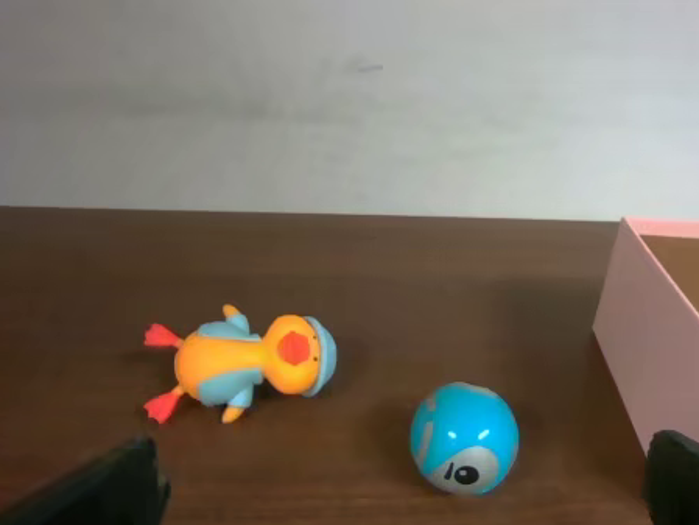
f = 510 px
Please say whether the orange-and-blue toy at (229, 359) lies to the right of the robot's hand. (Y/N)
N
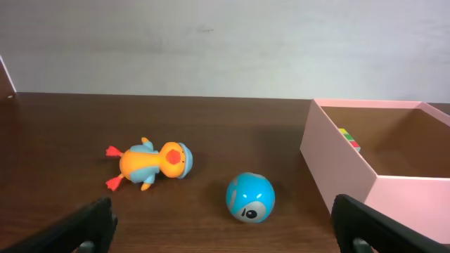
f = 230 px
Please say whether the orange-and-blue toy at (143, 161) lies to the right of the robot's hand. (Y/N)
N
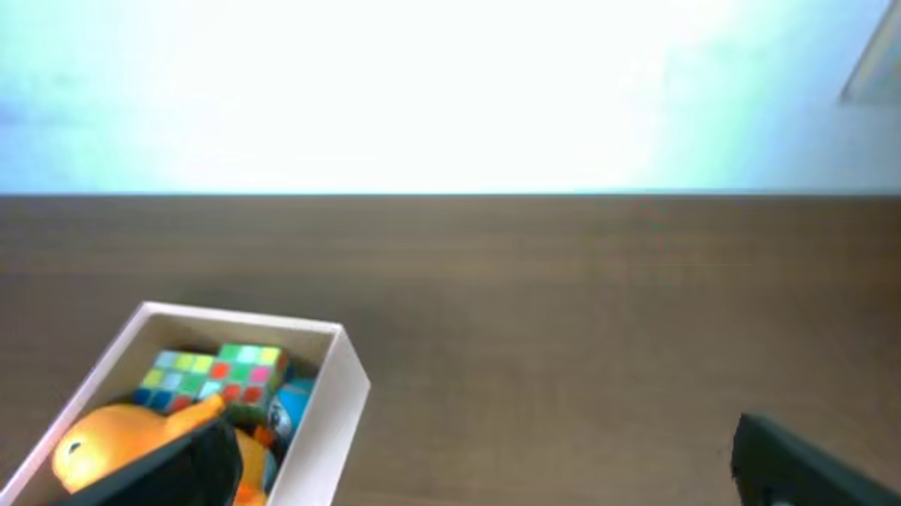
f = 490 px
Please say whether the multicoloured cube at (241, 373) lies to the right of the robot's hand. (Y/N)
N
